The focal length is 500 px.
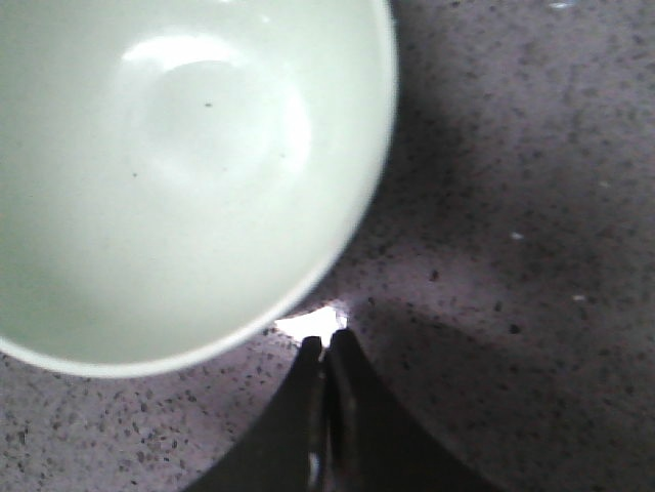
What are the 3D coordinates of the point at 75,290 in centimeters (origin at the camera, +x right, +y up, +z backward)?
(-6.8, -1.5, -13.9)

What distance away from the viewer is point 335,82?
142mm

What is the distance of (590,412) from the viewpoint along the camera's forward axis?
0.474 feet

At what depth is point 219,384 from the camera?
0.164m

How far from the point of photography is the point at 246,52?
0.164 meters

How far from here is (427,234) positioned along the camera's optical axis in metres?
0.157

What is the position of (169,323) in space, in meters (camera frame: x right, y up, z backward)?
(-0.040, -0.023, -0.131)

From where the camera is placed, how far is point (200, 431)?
0.536 ft

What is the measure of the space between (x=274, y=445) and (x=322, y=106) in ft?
0.339

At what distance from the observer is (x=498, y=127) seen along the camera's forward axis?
0.156 m

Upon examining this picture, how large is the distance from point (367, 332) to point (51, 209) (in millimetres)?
103

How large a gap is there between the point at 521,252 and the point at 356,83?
71 millimetres

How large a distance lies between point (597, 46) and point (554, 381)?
0.330ft

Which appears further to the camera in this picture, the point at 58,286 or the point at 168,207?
the point at 168,207

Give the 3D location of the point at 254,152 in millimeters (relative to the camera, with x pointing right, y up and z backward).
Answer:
(-23, 26, -163)

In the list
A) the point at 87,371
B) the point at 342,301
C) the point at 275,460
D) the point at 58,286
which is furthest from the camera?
the point at 342,301

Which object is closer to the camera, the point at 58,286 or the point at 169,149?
the point at 58,286

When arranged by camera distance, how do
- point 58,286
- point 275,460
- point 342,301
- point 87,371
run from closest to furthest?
point 275,460, point 87,371, point 58,286, point 342,301

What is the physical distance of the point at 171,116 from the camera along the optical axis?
168 mm

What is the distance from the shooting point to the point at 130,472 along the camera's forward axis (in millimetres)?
166

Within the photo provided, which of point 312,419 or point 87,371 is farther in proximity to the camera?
point 87,371

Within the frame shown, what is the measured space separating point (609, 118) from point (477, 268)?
59 millimetres

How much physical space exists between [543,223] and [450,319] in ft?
0.130
